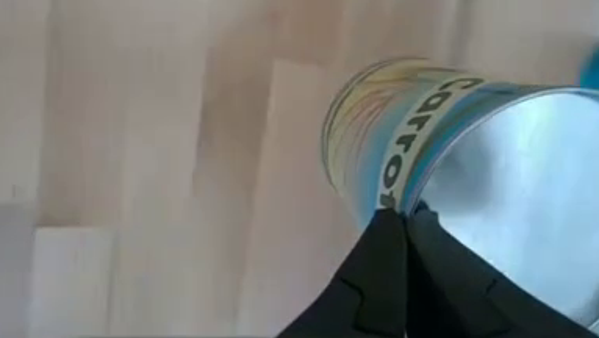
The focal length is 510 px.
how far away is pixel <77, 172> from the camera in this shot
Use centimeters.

Somewhere near 32.7 centimeters.

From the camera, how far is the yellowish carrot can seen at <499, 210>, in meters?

Around 0.125 meters.

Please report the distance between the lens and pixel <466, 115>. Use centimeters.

I'd say 11.1 centimeters.

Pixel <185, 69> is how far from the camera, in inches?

About 13.3 inches.

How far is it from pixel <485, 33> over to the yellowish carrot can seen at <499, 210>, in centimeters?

The distance is about 15.3 centimeters.

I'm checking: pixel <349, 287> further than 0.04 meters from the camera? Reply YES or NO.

YES

